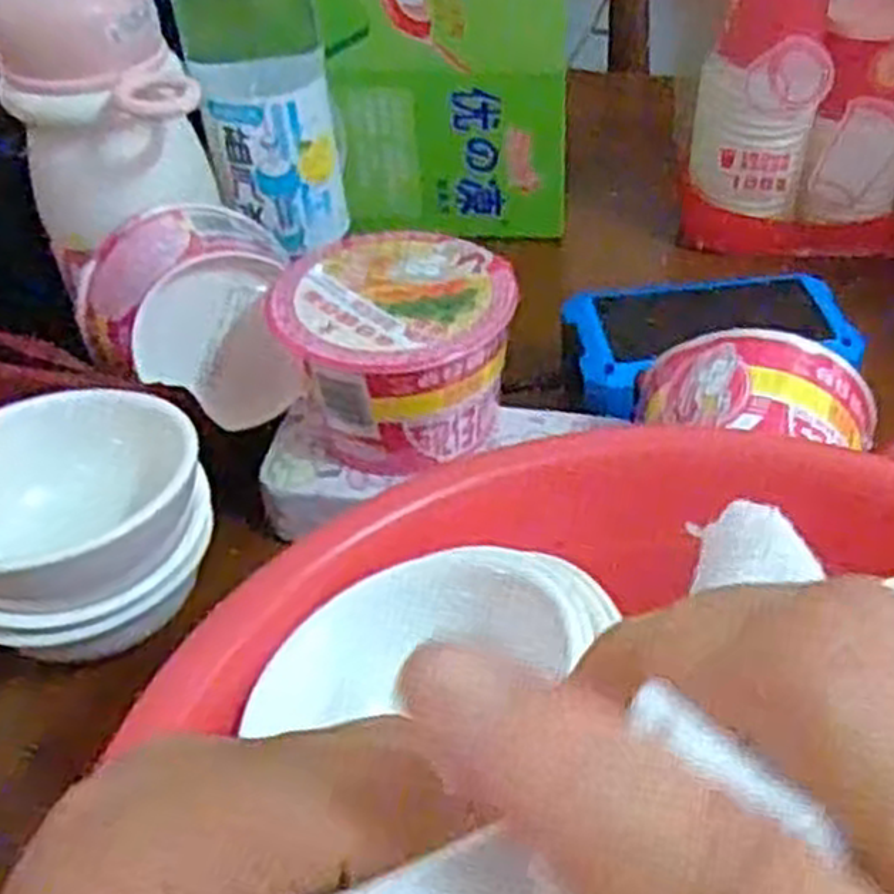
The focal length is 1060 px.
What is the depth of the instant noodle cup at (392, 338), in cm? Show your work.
Edge pixels: (263, 309), (516, 309)
Physical size ≈ 10.7 cm
Size in the image = 516 - 263 = 253 px
Distance from the camera = focal length × physical size / size in the image = 1060 × 10.7 / 253 = 44.8 cm
